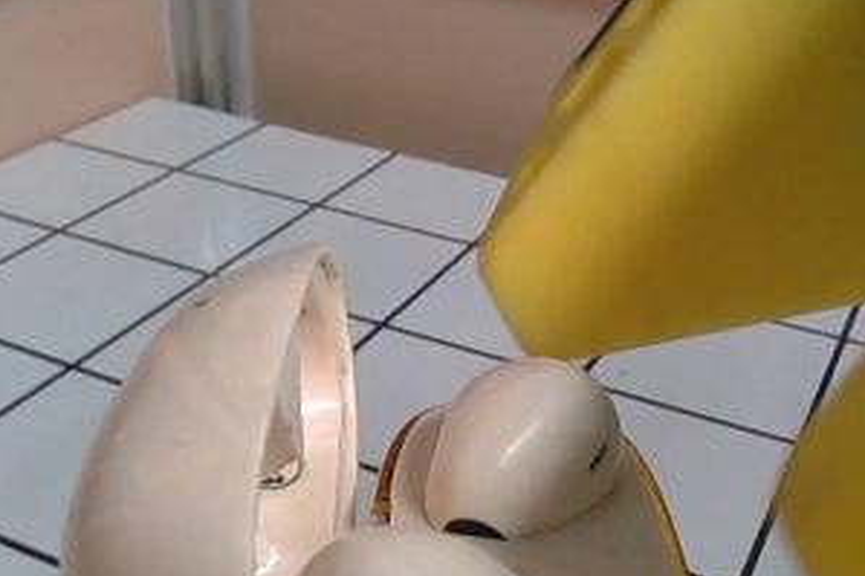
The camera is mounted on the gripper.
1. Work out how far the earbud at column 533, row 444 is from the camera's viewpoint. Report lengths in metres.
0.088 metres
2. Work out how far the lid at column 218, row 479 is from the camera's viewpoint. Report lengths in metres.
0.067 metres
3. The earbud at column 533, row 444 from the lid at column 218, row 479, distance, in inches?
1.1 inches
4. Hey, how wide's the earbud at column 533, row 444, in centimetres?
1.5 centimetres
